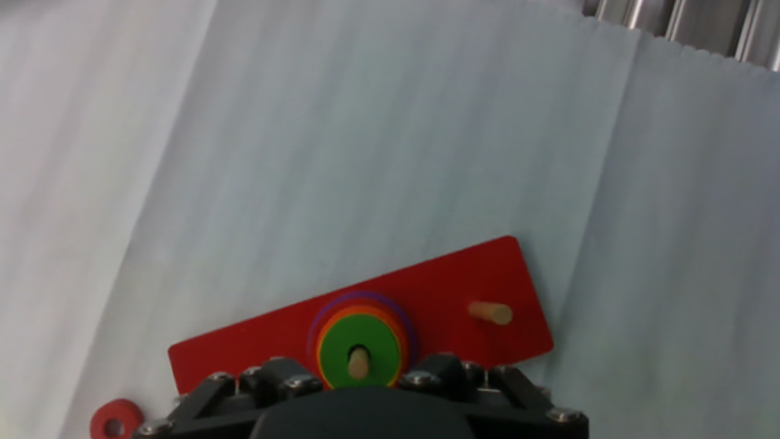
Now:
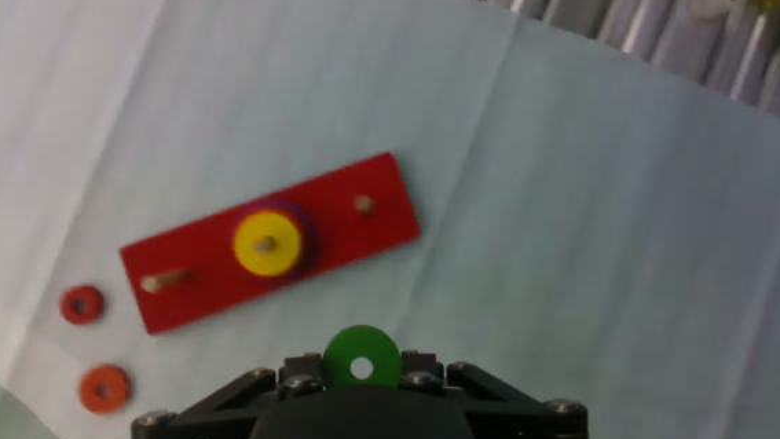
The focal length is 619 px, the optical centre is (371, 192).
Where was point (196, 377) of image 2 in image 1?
out of view
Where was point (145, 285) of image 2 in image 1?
hidden
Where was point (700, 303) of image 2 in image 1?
out of view
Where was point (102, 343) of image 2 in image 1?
out of view
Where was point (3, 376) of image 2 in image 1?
out of view
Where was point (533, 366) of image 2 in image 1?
out of view
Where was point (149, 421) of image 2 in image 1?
on the gripper
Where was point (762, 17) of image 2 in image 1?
out of view
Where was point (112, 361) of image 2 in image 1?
out of view
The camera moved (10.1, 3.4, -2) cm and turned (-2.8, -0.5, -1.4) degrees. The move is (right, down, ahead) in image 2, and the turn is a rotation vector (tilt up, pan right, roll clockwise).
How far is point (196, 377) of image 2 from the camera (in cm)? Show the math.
In image 1: out of view, so can't triangulate
Depth by eye ≈ 33.0 cm
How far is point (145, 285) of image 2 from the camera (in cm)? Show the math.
In image 1: hidden, so can't triangulate
Depth by eye ≈ 32.6 cm
